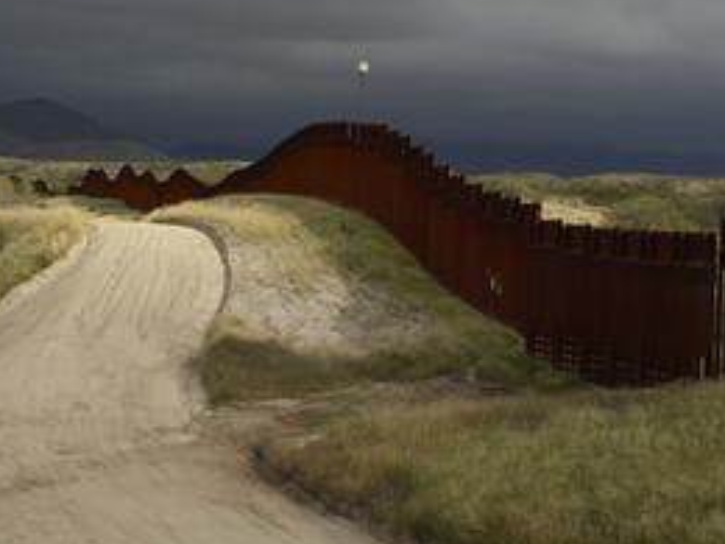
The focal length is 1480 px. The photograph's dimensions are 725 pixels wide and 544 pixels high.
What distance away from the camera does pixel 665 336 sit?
23.6 meters

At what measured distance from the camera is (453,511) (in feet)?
48.0

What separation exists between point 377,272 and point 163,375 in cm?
1075

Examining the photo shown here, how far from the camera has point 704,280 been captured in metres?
22.6

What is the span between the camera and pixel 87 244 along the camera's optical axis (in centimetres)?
4080

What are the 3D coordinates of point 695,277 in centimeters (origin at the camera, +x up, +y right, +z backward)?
(-8, 511, -2286)

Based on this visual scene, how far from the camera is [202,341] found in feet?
94.0

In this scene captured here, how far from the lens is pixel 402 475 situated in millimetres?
16757

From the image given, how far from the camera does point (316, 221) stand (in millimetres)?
41643

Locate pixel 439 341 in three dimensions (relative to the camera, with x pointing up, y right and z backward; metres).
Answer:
(-1.41, 1.55, -30.01)

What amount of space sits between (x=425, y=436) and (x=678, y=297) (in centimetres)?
632

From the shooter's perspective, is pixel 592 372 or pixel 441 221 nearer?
pixel 592 372

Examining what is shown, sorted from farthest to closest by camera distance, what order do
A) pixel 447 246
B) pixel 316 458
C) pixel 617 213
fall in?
pixel 617 213 → pixel 447 246 → pixel 316 458

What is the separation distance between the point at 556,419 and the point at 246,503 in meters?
4.20

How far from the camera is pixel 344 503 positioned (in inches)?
659

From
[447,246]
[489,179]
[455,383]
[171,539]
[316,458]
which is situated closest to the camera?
[171,539]

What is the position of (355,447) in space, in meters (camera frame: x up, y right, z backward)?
(-2.20, -0.09, -18.58)

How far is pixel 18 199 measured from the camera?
71.9 metres

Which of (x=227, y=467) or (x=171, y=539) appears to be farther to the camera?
(x=227, y=467)

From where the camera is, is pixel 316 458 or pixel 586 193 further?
pixel 586 193

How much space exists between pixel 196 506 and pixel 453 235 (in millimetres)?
19468

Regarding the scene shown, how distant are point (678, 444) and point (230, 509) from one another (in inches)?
197

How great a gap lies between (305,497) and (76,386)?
8.08m
